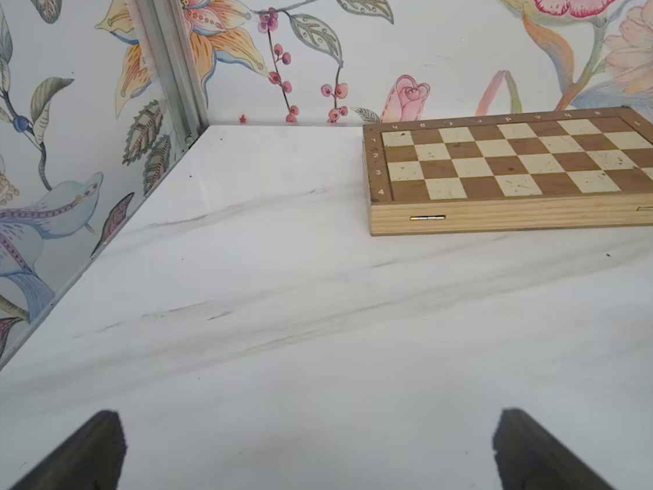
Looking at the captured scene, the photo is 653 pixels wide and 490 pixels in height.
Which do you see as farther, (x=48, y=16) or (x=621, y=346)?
(x=48, y=16)

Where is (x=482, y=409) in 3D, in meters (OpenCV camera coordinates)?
(0.076, 0.075, 0.203)

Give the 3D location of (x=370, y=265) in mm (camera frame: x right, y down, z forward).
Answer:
(30, 12, 279)

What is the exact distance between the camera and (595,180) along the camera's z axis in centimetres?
28.1

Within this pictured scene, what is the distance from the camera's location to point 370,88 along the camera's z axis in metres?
0.459

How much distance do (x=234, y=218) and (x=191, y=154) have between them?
0.447 feet

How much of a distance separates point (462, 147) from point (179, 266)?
0.246m

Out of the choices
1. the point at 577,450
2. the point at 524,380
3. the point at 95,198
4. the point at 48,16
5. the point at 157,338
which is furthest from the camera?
the point at 95,198

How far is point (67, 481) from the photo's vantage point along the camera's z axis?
75mm

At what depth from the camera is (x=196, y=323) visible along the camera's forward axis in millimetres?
254

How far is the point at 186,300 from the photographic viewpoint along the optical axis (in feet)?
0.883

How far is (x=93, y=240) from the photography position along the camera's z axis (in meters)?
0.391

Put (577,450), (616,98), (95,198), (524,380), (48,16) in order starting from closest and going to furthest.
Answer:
(577,450)
(524,380)
(48,16)
(95,198)
(616,98)

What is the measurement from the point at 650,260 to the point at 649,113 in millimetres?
252

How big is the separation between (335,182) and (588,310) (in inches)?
8.18

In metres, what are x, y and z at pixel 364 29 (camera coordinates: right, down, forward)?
(0.041, -0.225, 0.418)

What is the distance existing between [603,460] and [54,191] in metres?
0.422

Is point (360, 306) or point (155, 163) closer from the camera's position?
point (360, 306)

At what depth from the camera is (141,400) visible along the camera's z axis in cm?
21.8

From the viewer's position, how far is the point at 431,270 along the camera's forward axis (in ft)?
0.890

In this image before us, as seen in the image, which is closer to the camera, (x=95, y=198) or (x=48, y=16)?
(x=48, y=16)

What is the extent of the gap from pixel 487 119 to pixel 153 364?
1.093ft

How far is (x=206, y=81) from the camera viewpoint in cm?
48.6
